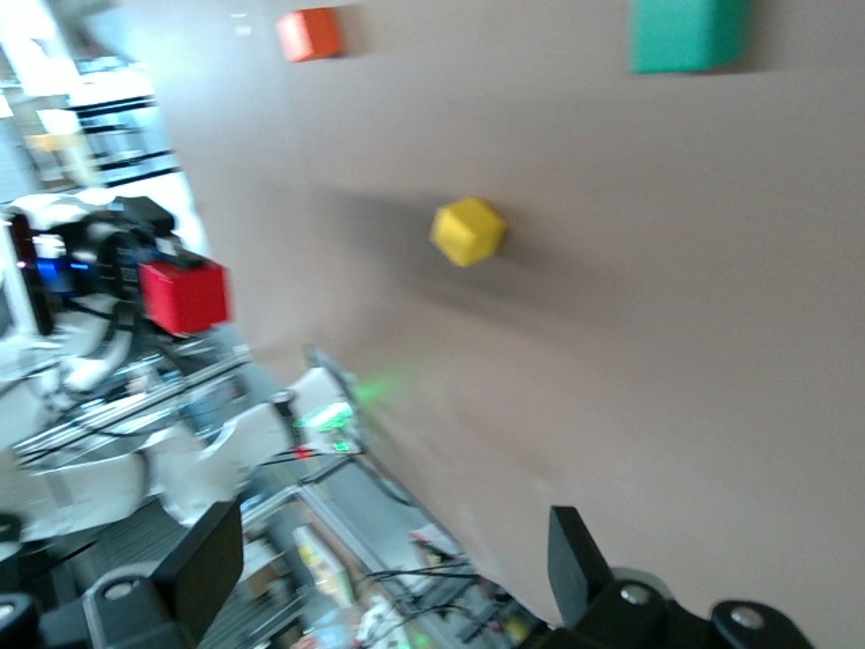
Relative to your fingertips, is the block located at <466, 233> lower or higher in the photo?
higher

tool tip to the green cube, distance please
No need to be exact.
33 centimeters

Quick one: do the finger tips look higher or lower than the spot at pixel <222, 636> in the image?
higher

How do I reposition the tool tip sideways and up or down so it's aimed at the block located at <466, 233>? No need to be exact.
right: 5 centimeters, then up: 11 centimeters

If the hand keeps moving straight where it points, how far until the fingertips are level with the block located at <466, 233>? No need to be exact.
39 centimeters

